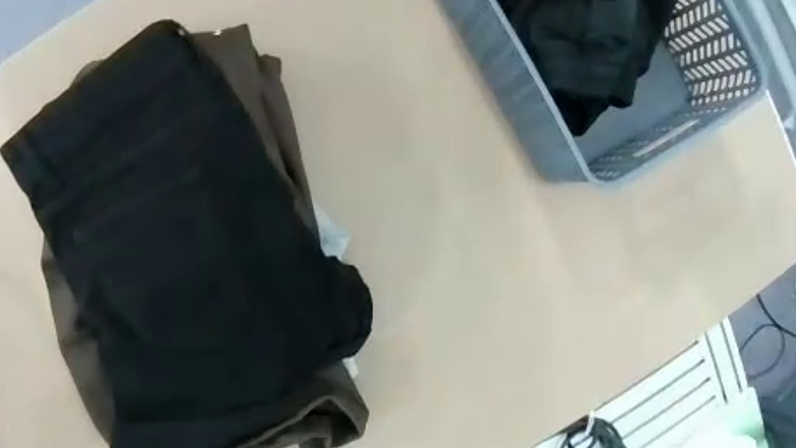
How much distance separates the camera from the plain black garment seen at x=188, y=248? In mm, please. 474mm
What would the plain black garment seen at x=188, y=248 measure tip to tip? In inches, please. 12.3in
